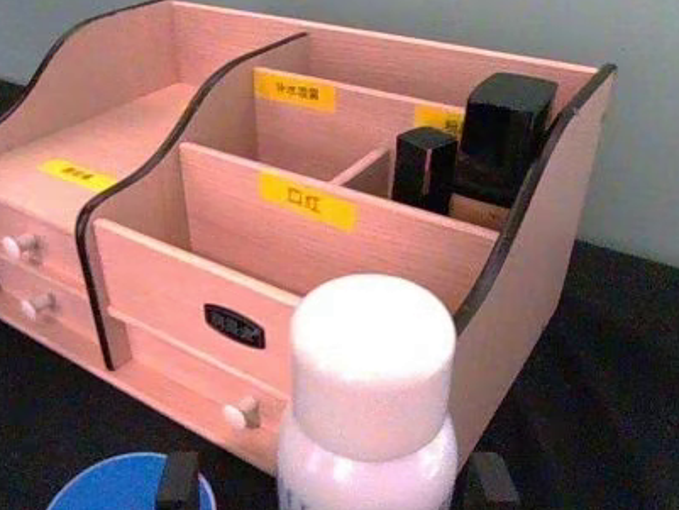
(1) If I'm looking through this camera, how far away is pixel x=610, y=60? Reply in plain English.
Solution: About 39.8 cm.
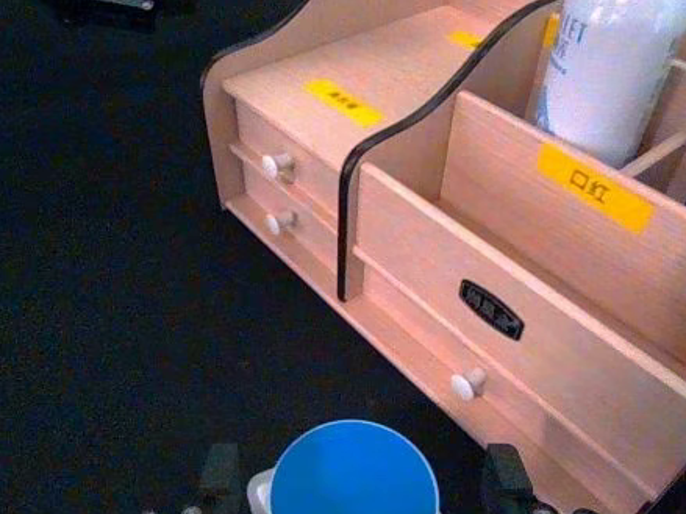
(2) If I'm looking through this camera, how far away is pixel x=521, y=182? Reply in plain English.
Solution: About 27.2 cm.
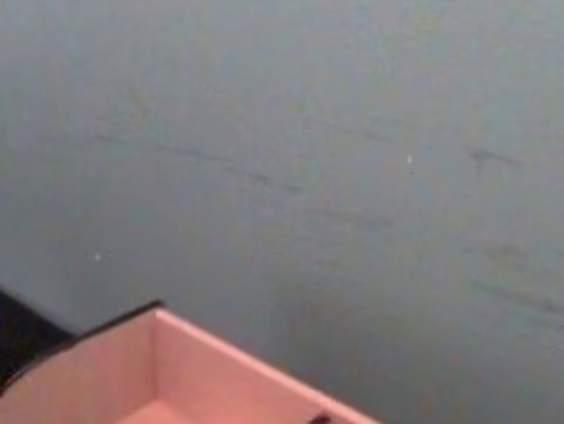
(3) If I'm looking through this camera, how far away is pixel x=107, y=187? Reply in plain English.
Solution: About 51.6 cm.
